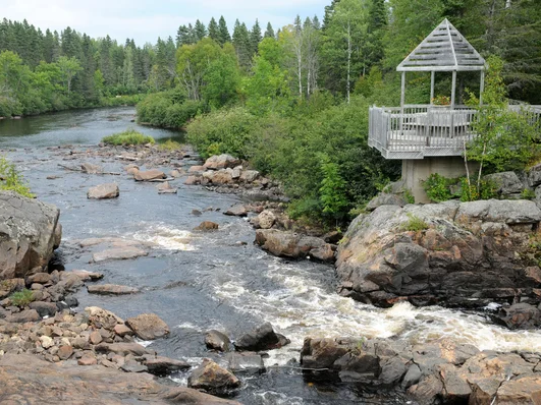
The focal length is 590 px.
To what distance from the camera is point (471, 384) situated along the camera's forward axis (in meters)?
12.6

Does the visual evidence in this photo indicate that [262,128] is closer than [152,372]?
No

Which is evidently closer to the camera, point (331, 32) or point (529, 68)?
point (529, 68)

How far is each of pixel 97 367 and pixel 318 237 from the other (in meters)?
13.0

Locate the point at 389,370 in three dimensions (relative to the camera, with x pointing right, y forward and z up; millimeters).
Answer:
(2803, 13751, -3965)

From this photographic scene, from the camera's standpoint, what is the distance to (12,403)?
1104cm

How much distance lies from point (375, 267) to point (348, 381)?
18.5 ft

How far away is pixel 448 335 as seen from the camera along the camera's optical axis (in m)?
15.7

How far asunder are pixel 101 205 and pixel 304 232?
12.5 metres

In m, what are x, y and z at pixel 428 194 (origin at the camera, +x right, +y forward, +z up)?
(5.92, 21.91, 0.29)

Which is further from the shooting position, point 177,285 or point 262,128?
point 262,128

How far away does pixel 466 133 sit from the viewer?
844 inches

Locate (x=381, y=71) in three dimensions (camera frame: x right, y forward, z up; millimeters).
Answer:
(10571, 55660, 12463)

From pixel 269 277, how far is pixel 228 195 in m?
14.4

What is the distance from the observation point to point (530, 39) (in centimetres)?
2628

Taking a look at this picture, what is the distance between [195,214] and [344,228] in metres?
8.09

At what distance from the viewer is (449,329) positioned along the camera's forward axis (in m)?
16.0

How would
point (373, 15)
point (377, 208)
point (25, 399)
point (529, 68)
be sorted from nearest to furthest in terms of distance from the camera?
point (25, 399), point (377, 208), point (529, 68), point (373, 15)

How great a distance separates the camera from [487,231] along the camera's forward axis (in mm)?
18950

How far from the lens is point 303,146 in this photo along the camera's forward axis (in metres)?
30.2

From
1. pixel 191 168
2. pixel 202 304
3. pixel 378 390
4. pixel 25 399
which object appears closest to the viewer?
pixel 25 399

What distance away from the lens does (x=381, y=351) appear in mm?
14407

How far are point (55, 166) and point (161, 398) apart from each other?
35.7m
